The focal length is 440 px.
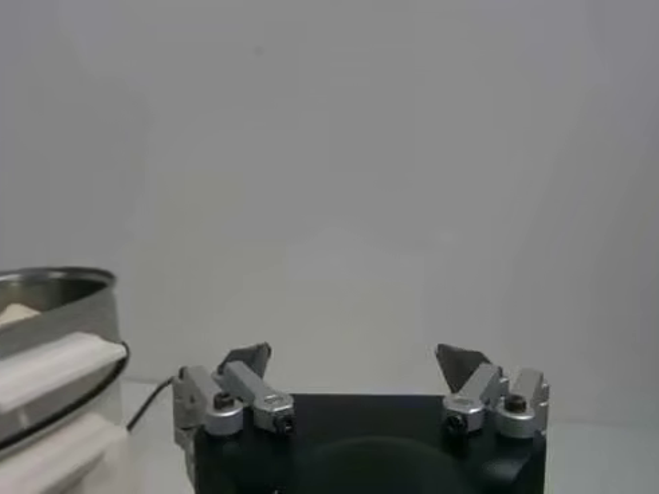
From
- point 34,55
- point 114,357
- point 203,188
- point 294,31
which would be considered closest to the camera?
point 114,357

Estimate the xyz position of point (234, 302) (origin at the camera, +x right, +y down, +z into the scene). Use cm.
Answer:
(-13.4, 7.9, 62.1)

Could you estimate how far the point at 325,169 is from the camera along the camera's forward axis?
552 millimetres

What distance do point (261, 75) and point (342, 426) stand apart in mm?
508

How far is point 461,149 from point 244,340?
1.262ft

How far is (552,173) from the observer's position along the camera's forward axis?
0.470m

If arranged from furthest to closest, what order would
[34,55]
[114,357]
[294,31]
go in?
1. [34,55]
2. [294,31]
3. [114,357]

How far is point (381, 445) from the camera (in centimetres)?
13.7

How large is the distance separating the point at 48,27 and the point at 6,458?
63.9 cm

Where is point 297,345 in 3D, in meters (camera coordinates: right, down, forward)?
(-0.044, 0.135, 0.601)

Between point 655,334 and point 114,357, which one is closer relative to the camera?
point 114,357

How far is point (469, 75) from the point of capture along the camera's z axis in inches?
18.97

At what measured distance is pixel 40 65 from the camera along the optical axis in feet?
2.181

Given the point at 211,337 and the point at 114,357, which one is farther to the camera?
the point at 211,337

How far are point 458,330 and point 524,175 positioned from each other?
0.196 m

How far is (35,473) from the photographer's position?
25.3 cm

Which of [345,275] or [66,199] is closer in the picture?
[345,275]

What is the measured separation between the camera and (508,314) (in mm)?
509

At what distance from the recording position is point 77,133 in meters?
0.661

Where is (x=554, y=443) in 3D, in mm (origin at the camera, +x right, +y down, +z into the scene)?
(244, 213, 469)

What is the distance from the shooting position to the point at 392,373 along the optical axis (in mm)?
566

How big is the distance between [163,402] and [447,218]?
0.464 metres

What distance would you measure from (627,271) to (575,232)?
0.067 metres
